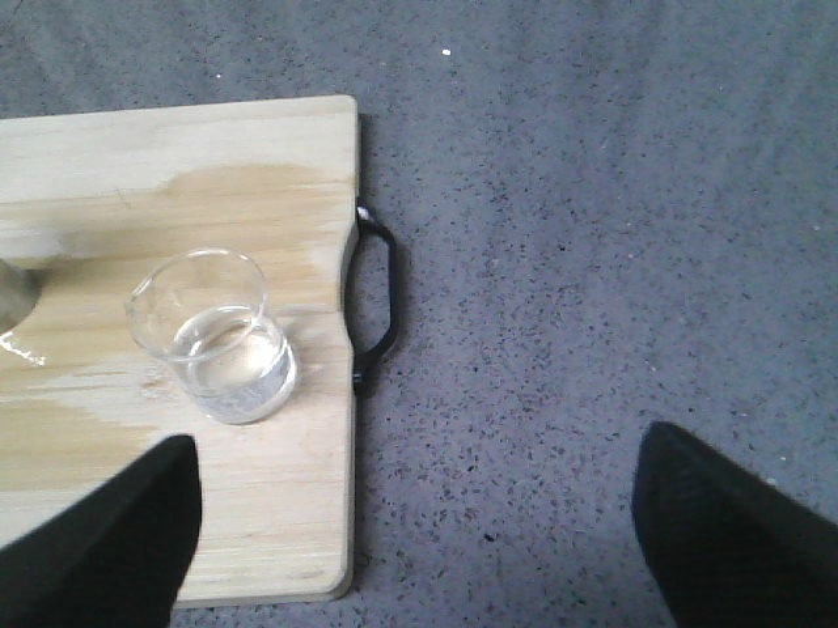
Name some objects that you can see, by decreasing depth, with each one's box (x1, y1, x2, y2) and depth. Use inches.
wooden tray: [0, 96, 357, 606]; 13.7 in
shiny metal object: [0, 260, 41, 334]; 12.3 in

